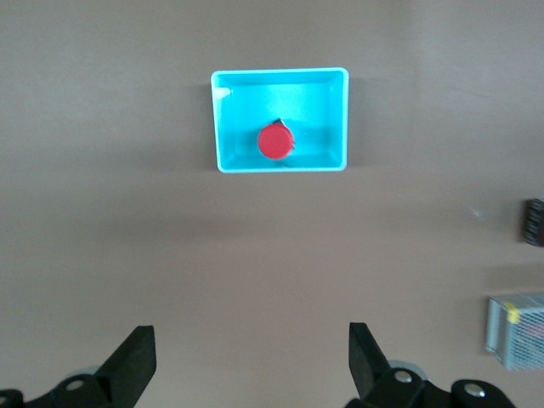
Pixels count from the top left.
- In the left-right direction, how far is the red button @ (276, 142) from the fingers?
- Right: 12 millimeters.
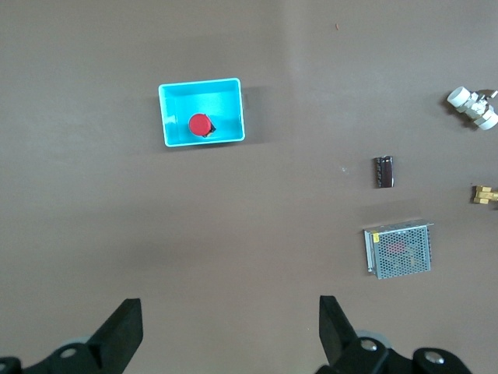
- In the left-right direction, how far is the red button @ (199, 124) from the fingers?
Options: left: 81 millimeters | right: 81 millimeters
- left: 81 millimeters
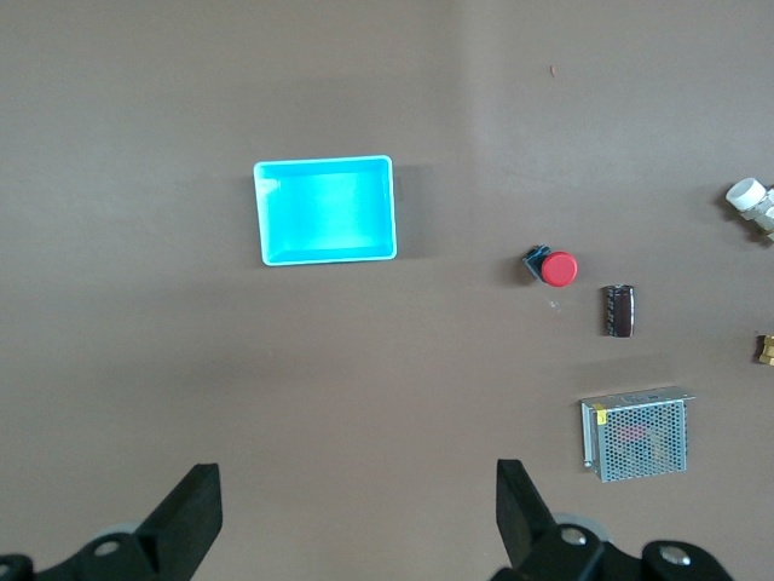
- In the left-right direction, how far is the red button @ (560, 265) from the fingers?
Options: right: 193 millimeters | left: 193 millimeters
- right: 193 millimeters
